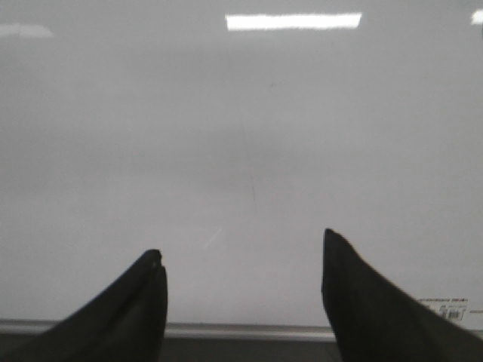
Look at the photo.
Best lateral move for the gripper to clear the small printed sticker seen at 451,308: left.
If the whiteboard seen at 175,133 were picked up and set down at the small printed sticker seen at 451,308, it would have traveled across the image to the right.
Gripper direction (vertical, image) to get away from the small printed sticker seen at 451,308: up.
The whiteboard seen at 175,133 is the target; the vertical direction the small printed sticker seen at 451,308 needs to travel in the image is up.
